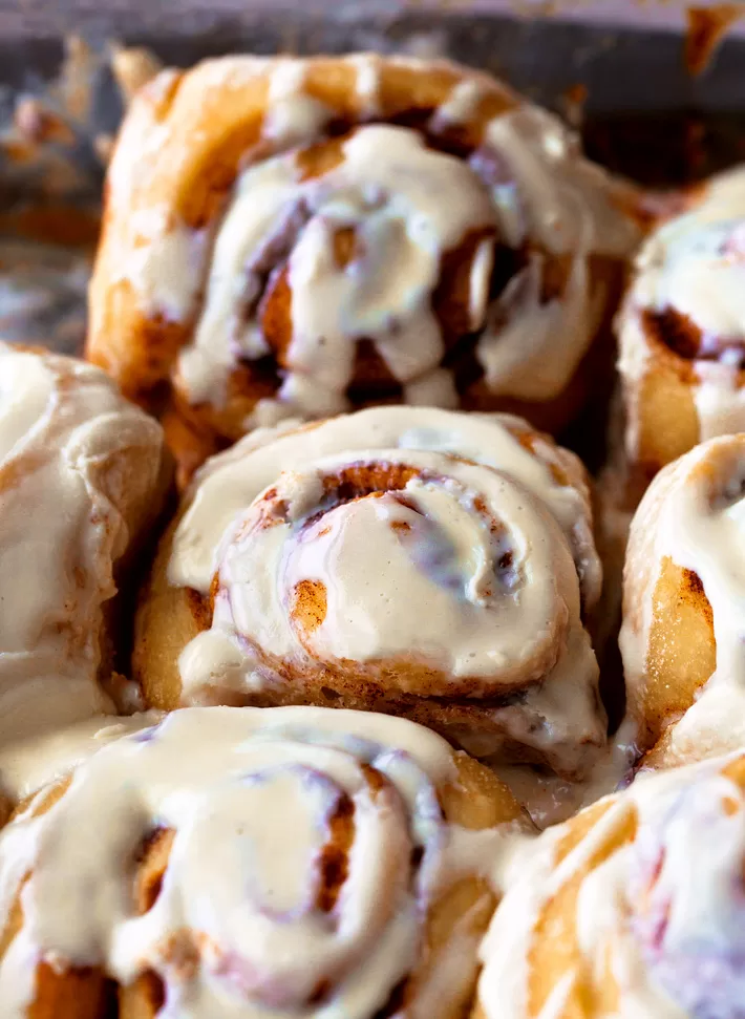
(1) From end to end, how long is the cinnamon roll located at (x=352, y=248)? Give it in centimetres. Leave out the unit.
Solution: 8.8
